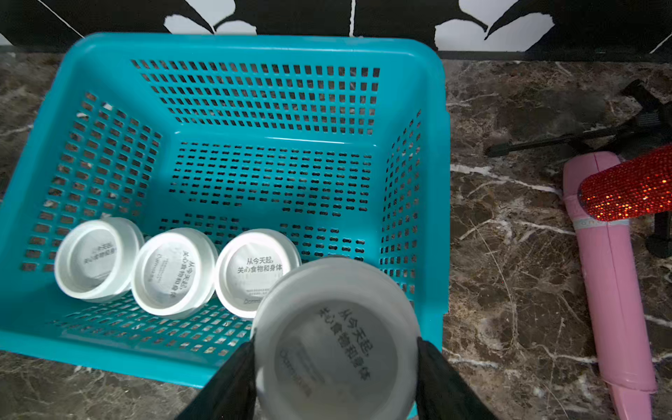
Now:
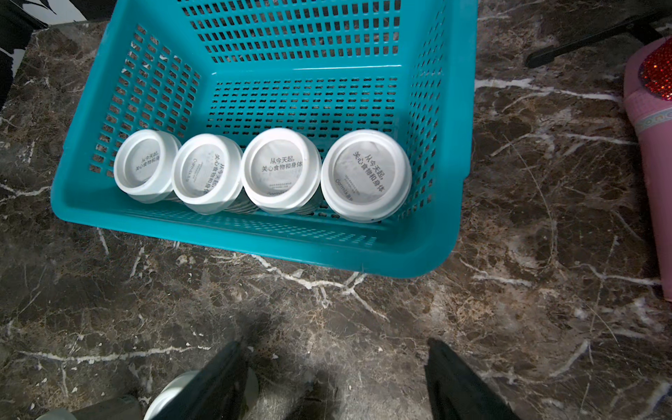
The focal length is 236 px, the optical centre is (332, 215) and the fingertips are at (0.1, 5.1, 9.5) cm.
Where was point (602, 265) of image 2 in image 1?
[553, 345]
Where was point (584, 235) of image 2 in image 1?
[538, 317]
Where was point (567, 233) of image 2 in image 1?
[524, 316]
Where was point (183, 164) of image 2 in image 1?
[145, 263]
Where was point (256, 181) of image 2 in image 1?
[231, 285]
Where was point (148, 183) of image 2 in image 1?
[100, 288]
